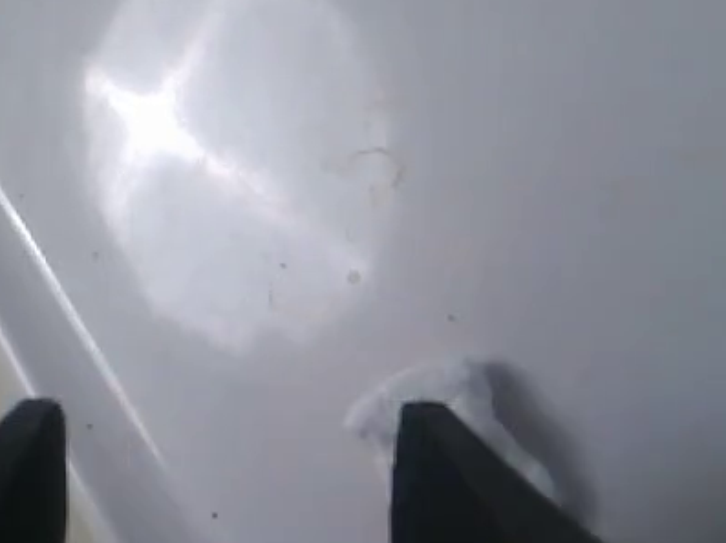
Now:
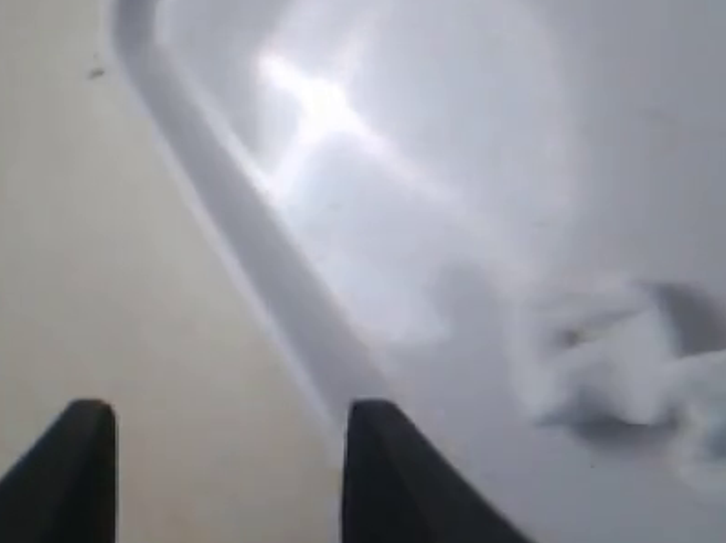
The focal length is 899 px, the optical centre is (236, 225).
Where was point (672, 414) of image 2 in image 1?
hidden
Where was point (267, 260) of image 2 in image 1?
[40, 318]
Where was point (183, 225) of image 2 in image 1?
out of view
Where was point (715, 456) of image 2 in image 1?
hidden
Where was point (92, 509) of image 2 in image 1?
on the gripper
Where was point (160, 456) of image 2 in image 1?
out of view
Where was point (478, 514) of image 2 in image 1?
on the gripper
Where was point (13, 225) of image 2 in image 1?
out of view
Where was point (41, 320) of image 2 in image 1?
out of view
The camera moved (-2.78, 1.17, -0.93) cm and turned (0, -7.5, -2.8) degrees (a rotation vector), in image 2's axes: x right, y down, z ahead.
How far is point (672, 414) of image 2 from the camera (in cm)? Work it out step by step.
Same point in image 1: hidden, so can't triangulate
Depth by eye ≈ 16.2 cm
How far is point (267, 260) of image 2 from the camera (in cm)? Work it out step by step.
Same point in image 1: (40, 318)
Lens distortion: small
Without the rotation = (40, 318) rotated by (0, 7.5, 2.8) degrees = (156, 310)
Disparity in x = 156 - 267 = -111 px
Pixels from centre = 156 - 236 = -80 px
Depth = (focal length · move right - pixels from centre · move ahead) / disparity = (899 · (-2.78) - (-80) · (-0.93)) / (-111) = (-2499.22 - 74.4) / (-111) = -2573.62 / (-111) = 23.2 cm
